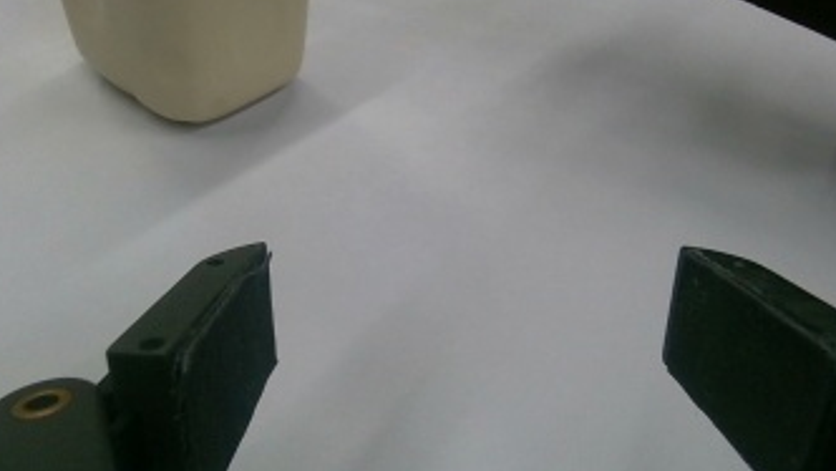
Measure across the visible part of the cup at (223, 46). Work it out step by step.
True size ≈ 9.4 cm
Endpoints: (79, 46), (303, 46)
Size in pixels = 303 − 79 = 224 px
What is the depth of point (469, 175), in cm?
26.0
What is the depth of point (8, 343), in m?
0.166
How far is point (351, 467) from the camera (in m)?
0.166
